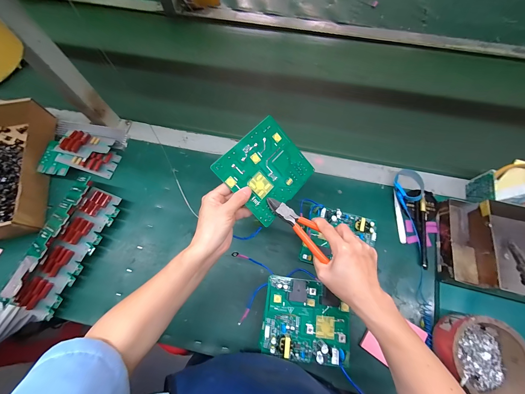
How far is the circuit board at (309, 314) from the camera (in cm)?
35.6
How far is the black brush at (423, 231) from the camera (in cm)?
47.2
